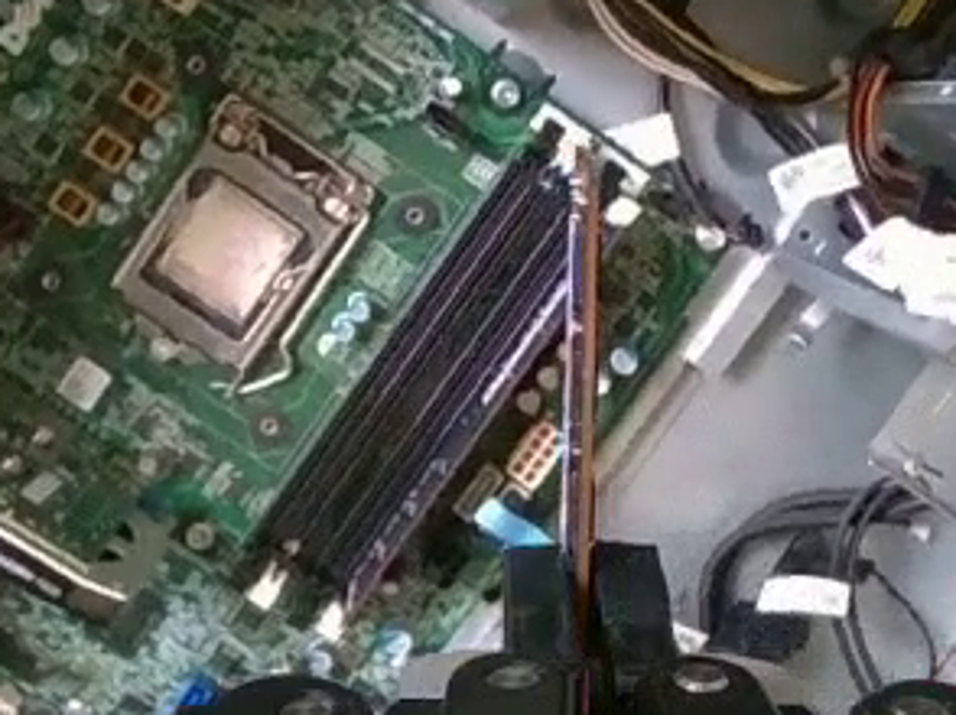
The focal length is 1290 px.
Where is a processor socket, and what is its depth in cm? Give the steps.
Pixel: (265, 212)
Edge pixels: (189, 342), (311, 146)
Apparent size = √((311 − 189)² + (342 − 146)²) = 231 px
Actual size ≈ 6.6 cm
Depth = focal length × actual size / apparent size = 1290 × 6.6 / 231 = 36.9 cm
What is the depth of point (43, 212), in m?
0.368
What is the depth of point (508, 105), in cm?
36.6
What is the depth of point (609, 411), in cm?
37.9
